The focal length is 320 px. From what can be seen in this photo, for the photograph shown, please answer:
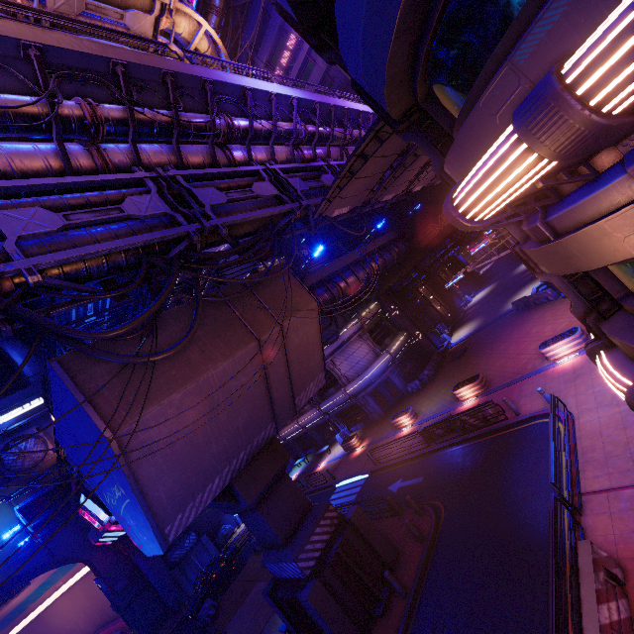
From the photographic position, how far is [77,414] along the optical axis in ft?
29.7

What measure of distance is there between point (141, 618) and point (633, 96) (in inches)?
1701

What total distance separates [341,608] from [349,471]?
585 inches

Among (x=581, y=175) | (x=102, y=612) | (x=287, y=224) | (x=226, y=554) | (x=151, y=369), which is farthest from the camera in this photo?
(x=102, y=612)

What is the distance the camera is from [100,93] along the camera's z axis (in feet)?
29.8

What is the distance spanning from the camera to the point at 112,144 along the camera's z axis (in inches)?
387

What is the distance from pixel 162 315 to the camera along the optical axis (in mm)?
11062

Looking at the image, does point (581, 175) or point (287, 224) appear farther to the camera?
point (287, 224)

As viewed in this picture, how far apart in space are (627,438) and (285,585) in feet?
45.6

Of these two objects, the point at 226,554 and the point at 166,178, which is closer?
the point at 166,178

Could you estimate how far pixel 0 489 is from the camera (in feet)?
93.1

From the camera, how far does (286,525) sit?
13.0m

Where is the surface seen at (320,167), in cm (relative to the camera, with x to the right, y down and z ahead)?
(18, -790, 1680)

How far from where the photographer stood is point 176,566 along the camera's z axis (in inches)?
1195

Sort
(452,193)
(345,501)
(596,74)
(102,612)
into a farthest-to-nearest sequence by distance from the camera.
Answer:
1. (102,612)
2. (345,501)
3. (452,193)
4. (596,74)

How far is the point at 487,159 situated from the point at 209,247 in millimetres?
9073

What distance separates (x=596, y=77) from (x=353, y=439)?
29995mm

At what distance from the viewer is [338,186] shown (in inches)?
415

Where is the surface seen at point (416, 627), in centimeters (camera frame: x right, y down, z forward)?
(336, 1048, 1070)

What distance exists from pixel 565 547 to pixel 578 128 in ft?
38.2

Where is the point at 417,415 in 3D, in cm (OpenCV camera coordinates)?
(795, 780, 2508)

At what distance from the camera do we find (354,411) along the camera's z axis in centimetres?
3350
